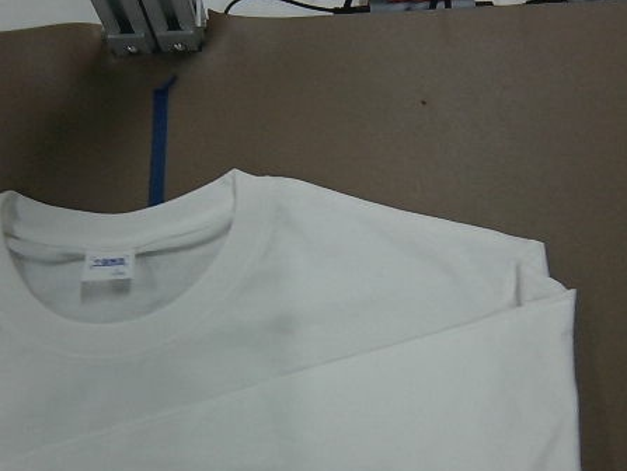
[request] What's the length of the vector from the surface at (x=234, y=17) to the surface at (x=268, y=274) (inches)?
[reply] 7.8 in
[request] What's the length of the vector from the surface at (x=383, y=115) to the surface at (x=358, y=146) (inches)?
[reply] 1.2 in
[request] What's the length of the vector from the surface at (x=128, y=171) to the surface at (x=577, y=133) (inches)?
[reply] 12.2 in
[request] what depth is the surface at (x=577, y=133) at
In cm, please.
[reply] 44.7 cm
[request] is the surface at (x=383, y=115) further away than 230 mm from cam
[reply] Yep
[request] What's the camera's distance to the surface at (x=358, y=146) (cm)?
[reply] 44.6 cm
